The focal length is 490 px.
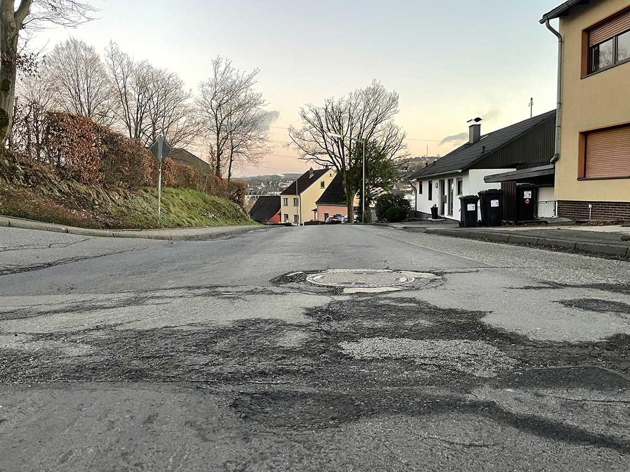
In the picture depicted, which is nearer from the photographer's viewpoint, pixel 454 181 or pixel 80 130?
pixel 80 130

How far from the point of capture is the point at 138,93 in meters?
38.1

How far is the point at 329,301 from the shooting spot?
15.9 ft

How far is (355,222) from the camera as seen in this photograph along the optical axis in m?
51.1

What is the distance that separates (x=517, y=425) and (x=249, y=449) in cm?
121

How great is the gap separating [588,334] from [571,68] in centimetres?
1747

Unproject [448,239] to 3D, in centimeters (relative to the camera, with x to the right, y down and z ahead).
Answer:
(407, 12, 1505)

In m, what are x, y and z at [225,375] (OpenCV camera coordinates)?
(-0.52, 0.81, 2.85)

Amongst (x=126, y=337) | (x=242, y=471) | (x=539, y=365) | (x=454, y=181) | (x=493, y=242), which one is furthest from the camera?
(x=454, y=181)

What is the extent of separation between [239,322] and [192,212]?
22312mm

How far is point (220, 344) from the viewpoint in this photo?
3424 mm

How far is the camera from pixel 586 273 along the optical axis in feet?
22.5

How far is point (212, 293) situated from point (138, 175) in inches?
615

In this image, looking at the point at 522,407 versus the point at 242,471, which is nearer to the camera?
the point at 242,471

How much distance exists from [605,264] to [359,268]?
4.13m

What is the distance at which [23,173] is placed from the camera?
1348cm

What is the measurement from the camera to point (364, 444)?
208 centimetres

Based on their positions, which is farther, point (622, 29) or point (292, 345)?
point (622, 29)

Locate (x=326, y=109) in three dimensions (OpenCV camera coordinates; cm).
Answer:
(123, -1315, 5112)

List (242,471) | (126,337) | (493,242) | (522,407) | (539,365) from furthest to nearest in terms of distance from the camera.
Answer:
(493,242), (126,337), (539,365), (522,407), (242,471)

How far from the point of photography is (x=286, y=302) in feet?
15.8

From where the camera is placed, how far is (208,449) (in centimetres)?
204

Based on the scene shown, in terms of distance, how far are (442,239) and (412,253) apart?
5.68m
